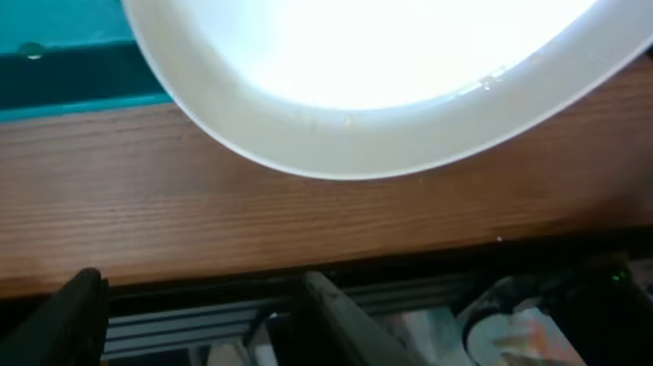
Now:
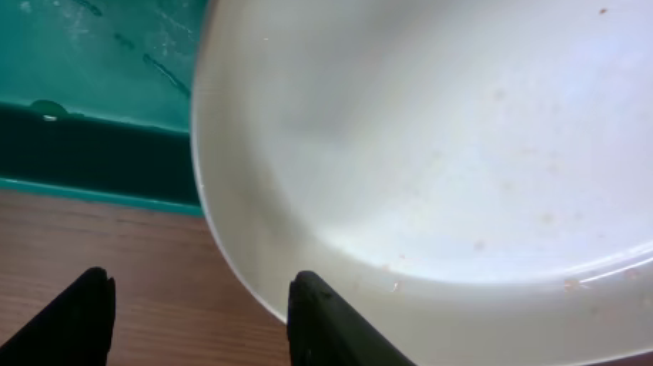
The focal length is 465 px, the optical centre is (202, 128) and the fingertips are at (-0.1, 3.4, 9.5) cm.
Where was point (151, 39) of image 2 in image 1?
out of view
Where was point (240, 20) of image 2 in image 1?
out of view
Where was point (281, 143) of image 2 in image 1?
[210, 18]
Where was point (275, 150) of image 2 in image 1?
[209, 27]
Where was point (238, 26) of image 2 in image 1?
out of view
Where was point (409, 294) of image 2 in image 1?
[362, 124]
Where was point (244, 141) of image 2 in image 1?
[184, 28]
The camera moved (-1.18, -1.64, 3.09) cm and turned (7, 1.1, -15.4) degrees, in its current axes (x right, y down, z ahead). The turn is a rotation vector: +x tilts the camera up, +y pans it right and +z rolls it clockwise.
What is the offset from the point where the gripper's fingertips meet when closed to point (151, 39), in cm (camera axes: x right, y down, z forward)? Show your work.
In image 1: out of view, so can't triangulate
Depth by eye ~ 10.7 cm
Right of the camera = (x - centre x) * depth / focal length = (151 - 202) * 10.7 / 465 = -1.2 cm
Down from the camera = (y - centre y) * depth / focal length = (39 - 128) * 10.7 / 465 = -2.0 cm
Offset = (right, down, depth) - fingertips = (-1.2, -2.0, 10.7) - (-0.1, 3.4, 9.5) = (-1.1, -5.4, 1.2) cm
Between the fingers? no
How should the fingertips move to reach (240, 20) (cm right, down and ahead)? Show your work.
In image 1: out of view, so can't triangulate
Depth by eye ~ 9.1 cm
Right of the camera = (x - centre x) * depth / focal length = (240 - 202) * 9.1 / 465 = 0.7 cm
Down from the camera = (y - centre y) * depth / focal length = (20 - 128) * 9.1 / 465 = -2.1 cm
Offset = (right, down, depth) - fingertips = (0.7, -2.1, 9.1) - (-0.1, 3.4, 9.5) = (0.8, -5.5, -0.4) cm
Between the fingers? no
